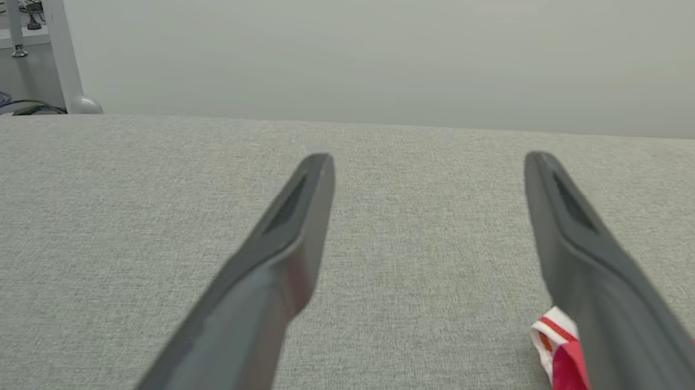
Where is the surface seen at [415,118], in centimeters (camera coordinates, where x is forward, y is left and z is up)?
(72.2, -10.3, 11.6)

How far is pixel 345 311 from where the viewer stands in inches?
10.91

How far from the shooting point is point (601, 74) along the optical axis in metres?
0.65

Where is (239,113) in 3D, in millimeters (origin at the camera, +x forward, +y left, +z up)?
(743, 160, 124)

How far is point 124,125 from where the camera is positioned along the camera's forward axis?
46.1cm

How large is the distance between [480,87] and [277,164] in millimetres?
400

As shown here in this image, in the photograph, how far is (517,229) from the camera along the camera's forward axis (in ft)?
1.09

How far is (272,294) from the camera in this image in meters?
0.08

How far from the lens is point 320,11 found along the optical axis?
2.086ft

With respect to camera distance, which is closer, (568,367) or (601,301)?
(601,301)

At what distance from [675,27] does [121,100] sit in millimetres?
803

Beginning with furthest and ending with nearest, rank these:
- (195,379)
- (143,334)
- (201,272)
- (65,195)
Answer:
1. (65,195)
2. (201,272)
3. (143,334)
4. (195,379)

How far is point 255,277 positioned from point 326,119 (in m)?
0.67

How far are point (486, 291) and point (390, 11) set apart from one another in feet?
1.50

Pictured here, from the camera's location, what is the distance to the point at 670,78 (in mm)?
647

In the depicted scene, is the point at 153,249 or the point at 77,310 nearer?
the point at 77,310

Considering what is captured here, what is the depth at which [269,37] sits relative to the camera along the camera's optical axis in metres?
0.67

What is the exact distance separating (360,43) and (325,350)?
493 mm

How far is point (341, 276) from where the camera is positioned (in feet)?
0.97

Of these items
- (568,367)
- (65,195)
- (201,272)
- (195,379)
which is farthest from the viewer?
(65,195)

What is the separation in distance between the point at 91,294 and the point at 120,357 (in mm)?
48

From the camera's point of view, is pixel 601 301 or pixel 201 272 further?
pixel 201 272

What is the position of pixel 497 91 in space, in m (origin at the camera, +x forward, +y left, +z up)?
(0.683, -0.220, 0.152)
